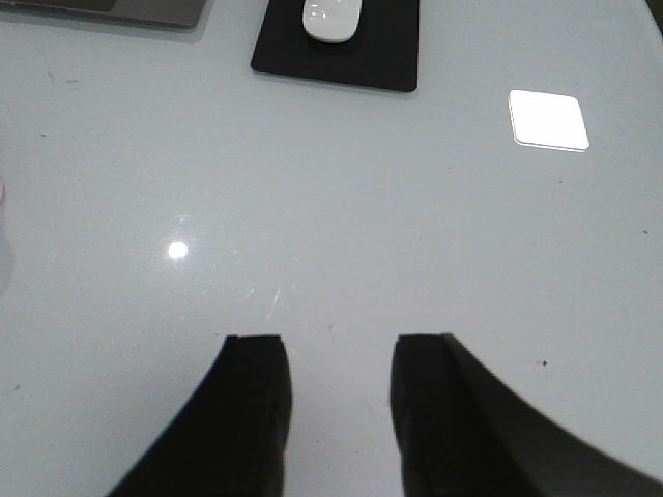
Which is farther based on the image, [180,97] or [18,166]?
[180,97]

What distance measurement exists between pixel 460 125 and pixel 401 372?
0.412 metres

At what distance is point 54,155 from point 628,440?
469mm

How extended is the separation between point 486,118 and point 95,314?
374 mm

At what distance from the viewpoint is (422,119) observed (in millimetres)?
477

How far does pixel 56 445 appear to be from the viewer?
0.303 meters

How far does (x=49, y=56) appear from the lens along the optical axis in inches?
19.04

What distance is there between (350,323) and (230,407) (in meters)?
0.279

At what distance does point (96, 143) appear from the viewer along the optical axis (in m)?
0.430

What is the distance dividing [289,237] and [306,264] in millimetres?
27

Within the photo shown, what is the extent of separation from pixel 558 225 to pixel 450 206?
9.0 cm

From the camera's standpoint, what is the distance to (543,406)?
338mm

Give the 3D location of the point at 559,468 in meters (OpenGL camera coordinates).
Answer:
(0.031, -0.031, -0.068)

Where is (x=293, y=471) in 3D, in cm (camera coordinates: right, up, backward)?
(-2.1, -13.9, -30.5)

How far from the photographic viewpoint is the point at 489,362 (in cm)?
35.1

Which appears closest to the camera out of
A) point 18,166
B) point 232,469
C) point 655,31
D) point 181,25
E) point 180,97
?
point 232,469

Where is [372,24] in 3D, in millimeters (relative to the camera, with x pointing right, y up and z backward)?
(47, 227, -548)

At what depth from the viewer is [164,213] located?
1.303 ft

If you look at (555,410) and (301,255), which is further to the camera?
(301,255)

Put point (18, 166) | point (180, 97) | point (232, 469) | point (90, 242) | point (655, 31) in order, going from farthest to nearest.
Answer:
point (655, 31)
point (180, 97)
point (18, 166)
point (90, 242)
point (232, 469)

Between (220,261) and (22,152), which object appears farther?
(22,152)

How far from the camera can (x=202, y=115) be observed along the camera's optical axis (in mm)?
458

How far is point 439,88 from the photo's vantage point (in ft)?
1.651
